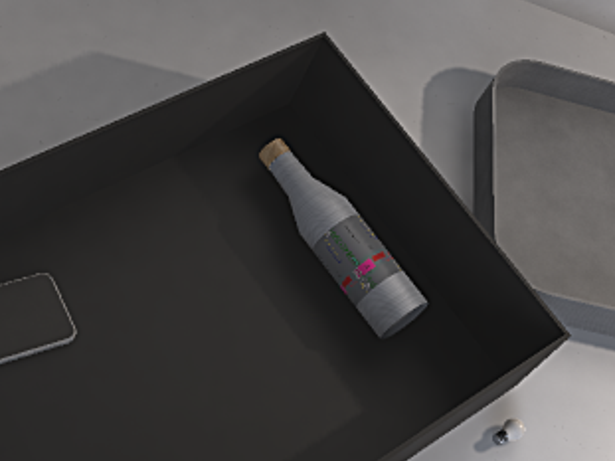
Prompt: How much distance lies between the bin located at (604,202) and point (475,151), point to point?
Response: About 17 cm.

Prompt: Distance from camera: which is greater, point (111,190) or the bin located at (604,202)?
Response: The bin located at (604,202).

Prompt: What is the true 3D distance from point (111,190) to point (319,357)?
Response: About 27 cm.

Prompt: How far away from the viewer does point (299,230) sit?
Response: About 131 cm.

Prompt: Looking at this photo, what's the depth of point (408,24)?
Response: About 155 cm.

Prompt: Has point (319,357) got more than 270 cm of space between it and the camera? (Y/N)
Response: N.

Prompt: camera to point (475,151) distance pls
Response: About 147 cm.

